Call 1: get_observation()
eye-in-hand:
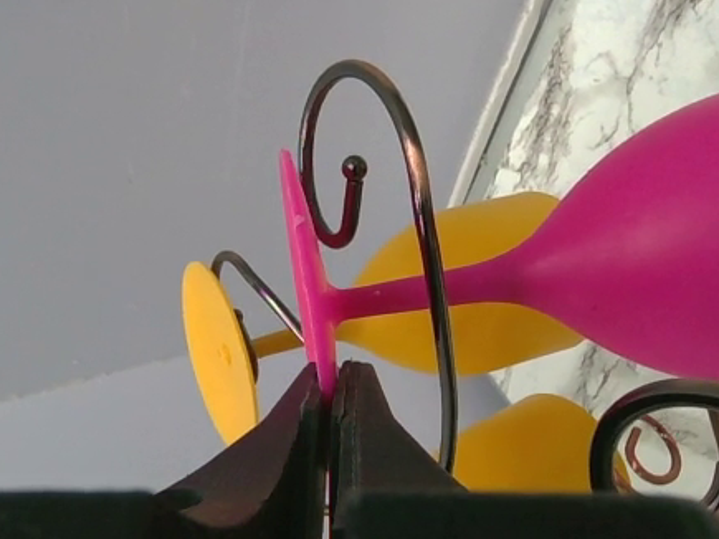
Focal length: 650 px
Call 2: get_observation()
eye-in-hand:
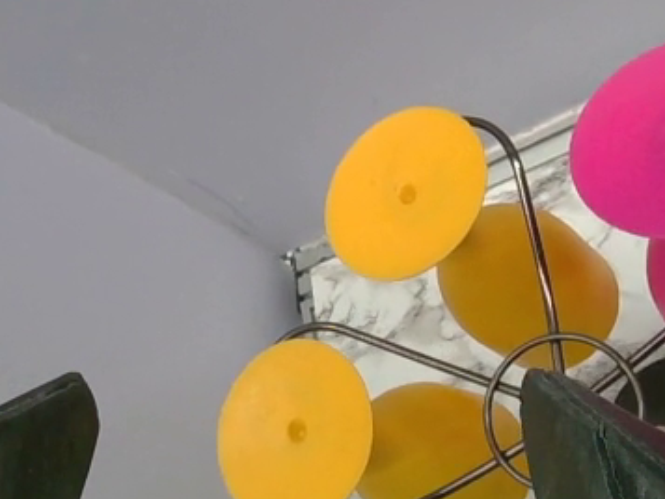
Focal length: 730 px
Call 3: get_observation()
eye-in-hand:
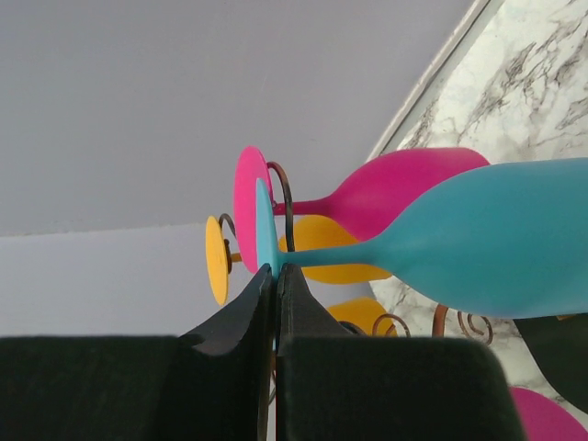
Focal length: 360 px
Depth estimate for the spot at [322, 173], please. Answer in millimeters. around 680 mm
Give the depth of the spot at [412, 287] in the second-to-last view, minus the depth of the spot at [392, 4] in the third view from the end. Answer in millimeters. 211 mm
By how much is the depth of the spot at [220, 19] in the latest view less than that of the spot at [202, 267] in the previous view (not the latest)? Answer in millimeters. 302 mm
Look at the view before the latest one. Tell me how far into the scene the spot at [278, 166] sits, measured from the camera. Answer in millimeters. around 698 mm
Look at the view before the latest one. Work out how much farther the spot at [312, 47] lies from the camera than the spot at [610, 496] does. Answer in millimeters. around 480 mm
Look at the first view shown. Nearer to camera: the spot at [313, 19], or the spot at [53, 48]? the spot at [53, 48]
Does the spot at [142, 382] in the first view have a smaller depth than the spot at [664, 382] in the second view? no
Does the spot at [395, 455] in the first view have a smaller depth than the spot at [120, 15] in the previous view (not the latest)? yes
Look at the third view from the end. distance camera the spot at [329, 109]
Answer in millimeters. around 526 mm
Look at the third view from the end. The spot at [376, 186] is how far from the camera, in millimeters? around 610 mm
